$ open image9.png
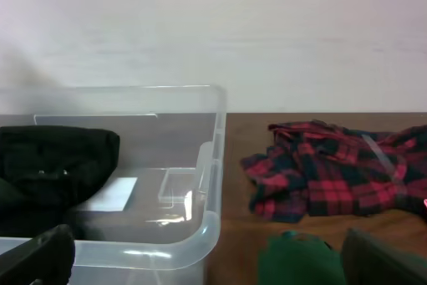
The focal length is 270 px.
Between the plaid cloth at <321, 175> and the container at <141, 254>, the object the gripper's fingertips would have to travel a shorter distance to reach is the container.
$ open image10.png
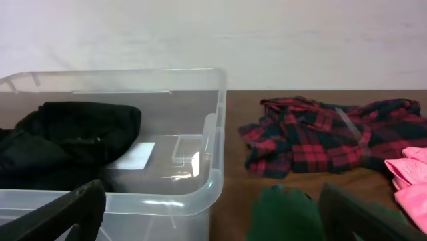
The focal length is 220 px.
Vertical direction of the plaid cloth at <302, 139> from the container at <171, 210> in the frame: up
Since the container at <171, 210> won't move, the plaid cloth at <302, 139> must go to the left in the image to meet it.
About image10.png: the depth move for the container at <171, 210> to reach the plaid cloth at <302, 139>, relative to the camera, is farther
